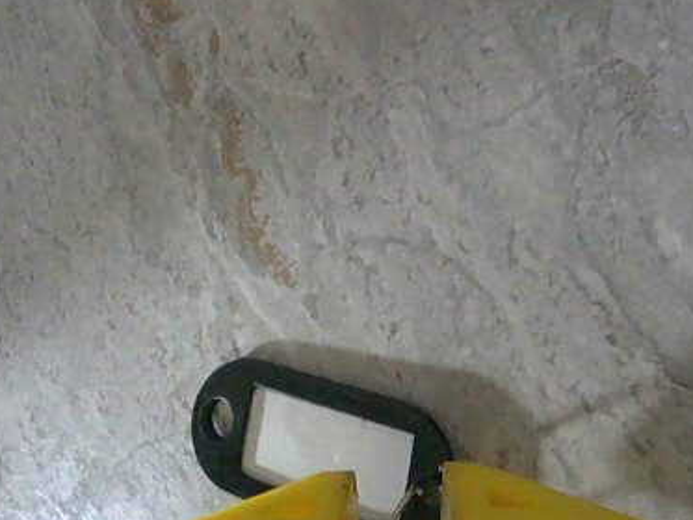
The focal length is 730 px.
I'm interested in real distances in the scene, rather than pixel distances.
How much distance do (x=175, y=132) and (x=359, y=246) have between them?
44 mm

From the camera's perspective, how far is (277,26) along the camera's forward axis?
121 mm

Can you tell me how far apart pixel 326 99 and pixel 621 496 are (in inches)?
2.85

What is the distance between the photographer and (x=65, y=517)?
0.481 ft

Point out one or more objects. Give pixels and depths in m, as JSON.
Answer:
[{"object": "table", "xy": [576, 62], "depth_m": 0.095}, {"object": "key", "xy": [320, 437], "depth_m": 0.113}]

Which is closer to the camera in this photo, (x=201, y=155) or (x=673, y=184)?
(x=673, y=184)

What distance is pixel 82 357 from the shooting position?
145mm

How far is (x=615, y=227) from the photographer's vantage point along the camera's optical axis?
0.305 ft

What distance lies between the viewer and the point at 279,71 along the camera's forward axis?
121mm

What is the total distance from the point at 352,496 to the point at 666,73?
66mm

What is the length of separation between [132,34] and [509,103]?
0.253ft

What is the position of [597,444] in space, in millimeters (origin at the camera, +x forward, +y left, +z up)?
(94, -33, -24)

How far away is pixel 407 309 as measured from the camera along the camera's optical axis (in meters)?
0.108

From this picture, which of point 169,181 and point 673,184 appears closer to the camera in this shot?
point 673,184

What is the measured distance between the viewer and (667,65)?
89 millimetres

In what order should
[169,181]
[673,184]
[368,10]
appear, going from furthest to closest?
[169,181], [368,10], [673,184]

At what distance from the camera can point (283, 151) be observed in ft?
0.394

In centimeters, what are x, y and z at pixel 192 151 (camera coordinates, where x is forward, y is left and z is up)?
(13.1, 2.7, 2.0)
